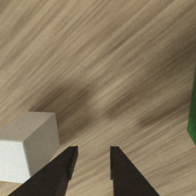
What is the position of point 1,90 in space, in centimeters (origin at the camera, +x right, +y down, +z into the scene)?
(-9.1, -0.7, 15.9)

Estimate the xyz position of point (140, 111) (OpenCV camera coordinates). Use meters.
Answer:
(0.037, 0.012, 0.135)

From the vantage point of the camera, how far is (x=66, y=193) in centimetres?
18.8

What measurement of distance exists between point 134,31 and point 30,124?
0.356 feet

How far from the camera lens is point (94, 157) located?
0.533ft

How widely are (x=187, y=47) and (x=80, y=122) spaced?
109mm

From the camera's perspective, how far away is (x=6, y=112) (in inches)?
6.57

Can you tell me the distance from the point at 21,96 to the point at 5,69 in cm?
2.8

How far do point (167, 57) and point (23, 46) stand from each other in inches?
4.62

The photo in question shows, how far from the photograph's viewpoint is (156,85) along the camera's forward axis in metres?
0.125

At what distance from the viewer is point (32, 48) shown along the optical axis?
138mm

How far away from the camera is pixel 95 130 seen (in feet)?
0.497

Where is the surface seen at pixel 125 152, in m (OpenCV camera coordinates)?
(0.027, 0.052, 0.152)

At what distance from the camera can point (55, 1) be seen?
0.121m

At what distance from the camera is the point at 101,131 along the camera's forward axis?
15.0 cm

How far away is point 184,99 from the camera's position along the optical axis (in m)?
0.124
